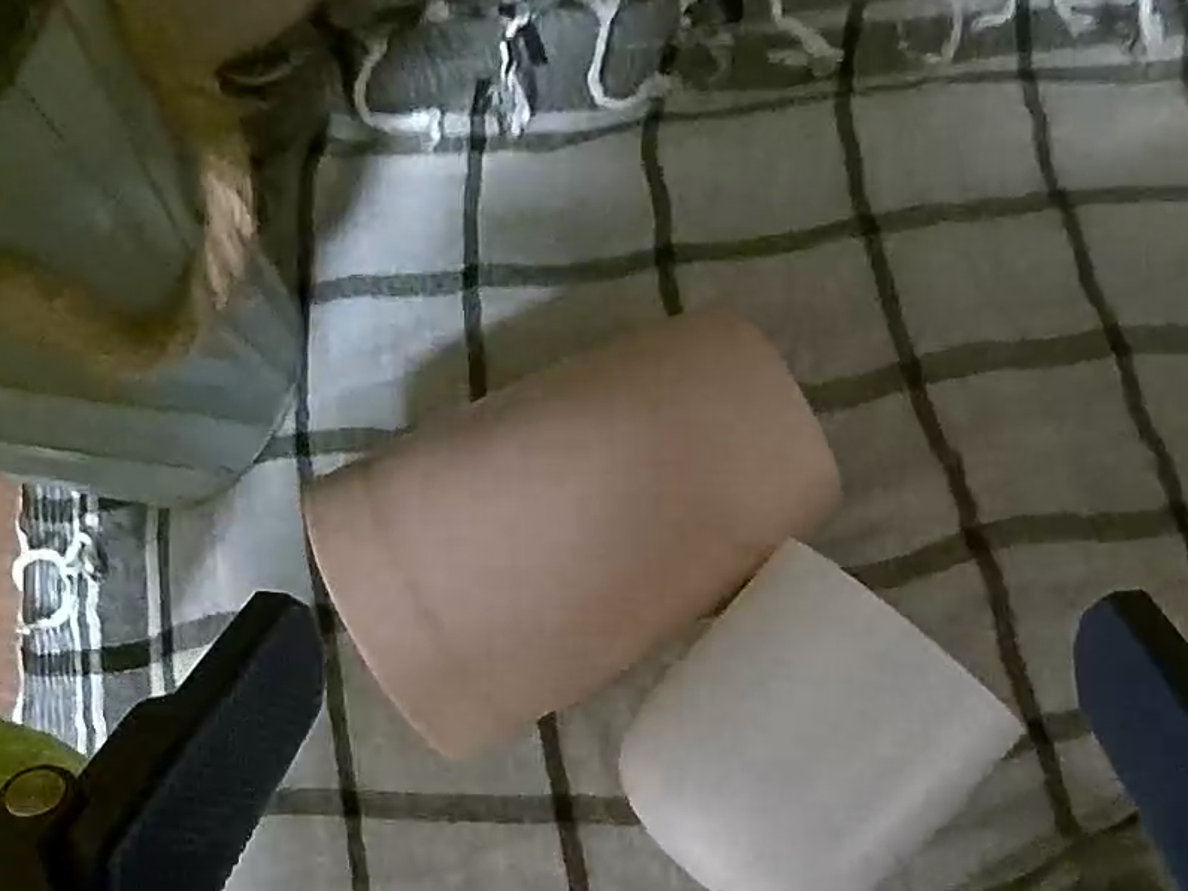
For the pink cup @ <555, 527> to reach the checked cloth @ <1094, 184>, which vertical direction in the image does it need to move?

up

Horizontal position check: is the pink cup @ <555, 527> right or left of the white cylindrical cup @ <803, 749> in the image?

left

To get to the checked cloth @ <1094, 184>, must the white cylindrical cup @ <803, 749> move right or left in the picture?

right

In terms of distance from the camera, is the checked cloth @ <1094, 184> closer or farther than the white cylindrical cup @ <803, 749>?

farther

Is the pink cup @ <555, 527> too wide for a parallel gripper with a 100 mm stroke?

no

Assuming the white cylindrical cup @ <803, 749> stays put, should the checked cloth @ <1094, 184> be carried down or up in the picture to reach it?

down

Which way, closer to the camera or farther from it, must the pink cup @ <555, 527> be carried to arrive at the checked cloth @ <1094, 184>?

farther

